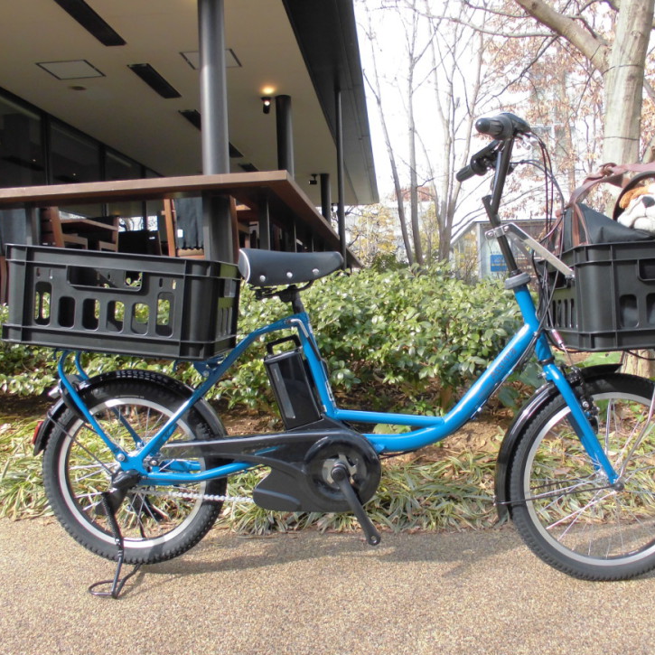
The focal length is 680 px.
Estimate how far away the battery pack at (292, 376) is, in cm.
167.2
